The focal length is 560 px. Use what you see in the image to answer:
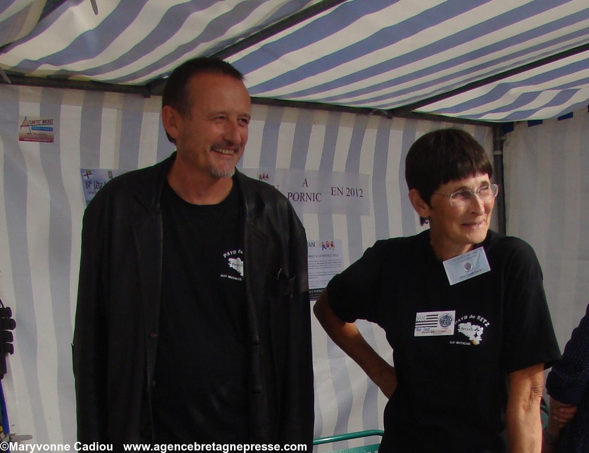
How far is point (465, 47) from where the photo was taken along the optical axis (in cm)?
258

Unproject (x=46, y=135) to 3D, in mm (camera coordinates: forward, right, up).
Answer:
(2666, -1188, 435)

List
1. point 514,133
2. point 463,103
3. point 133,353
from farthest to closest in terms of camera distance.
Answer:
1. point 514,133
2. point 463,103
3. point 133,353

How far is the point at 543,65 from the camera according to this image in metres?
2.96

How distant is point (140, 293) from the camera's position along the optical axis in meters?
1.53

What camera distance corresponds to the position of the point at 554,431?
5.71 feet

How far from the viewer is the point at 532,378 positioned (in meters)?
1.42

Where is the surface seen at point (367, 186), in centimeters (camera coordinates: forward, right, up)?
(381, 50, 27)

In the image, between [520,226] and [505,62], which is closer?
[505,62]

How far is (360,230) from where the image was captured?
3.77m

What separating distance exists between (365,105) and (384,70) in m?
0.73

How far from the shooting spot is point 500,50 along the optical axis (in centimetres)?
265

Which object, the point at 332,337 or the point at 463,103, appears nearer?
the point at 332,337

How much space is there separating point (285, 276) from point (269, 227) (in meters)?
0.16

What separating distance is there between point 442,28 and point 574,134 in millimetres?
2037

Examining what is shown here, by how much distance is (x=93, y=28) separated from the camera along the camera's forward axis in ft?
6.84

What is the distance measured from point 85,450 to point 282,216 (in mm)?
872

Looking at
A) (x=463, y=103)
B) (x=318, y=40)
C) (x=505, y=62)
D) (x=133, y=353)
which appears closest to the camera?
(x=133, y=353)

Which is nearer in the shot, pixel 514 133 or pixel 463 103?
pixel 463 103

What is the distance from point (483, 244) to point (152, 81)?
6.34 ft

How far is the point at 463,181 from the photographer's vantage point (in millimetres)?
1543

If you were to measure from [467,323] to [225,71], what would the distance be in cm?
100

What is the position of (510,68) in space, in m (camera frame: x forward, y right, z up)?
(3.02, 1.17, 0.86)
